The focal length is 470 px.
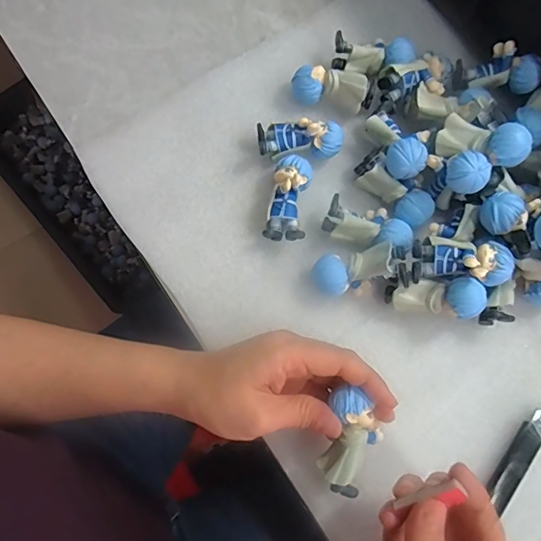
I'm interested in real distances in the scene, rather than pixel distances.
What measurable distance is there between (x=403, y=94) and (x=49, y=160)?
0.98m

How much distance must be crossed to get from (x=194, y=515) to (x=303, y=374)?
33.3 cm

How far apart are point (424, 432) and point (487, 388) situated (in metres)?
0.06

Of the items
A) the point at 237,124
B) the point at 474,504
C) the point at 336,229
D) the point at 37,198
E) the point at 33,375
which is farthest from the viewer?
the point at 37,198

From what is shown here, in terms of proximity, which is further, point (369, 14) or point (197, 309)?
point (369, 14)

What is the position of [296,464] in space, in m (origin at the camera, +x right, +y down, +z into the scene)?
(0.017, 0.128, 0.308)

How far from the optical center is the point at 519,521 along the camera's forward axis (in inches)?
11.99

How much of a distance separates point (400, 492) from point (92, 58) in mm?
383

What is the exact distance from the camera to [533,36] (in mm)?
342

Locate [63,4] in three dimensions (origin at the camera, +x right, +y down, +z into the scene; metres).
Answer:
(-0.172, -0.221, 0.388)

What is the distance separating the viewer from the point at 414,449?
0.31 meters

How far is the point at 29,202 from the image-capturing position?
1102 millimetres

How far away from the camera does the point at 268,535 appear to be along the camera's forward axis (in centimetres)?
50.6

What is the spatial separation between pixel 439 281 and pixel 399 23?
0.24 metres

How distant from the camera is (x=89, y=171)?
0.35 m

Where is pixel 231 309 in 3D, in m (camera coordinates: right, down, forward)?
(-0.028, 0.028, 0.332)

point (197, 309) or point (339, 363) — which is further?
point (197, 309)

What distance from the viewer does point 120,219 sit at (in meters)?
0.34

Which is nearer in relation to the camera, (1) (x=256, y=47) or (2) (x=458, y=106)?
(2) (x=458, y=106)

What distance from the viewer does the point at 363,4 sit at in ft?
1.31

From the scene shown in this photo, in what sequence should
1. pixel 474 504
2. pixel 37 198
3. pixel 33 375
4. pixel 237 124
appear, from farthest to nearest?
pixel 37 198
pixel 237 124
pixel 33 375
pixel 474 504

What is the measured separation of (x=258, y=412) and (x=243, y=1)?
336 mm

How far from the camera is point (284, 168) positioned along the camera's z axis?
1.088 feet
